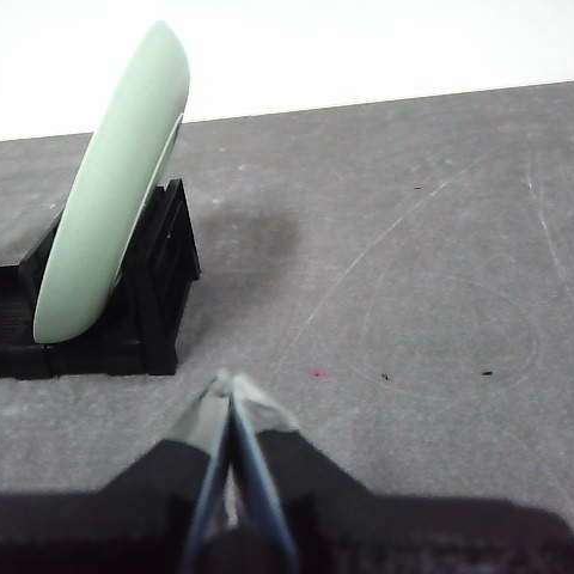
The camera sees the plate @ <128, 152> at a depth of 0.24 m.
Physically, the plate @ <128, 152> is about 0.17 m in length.
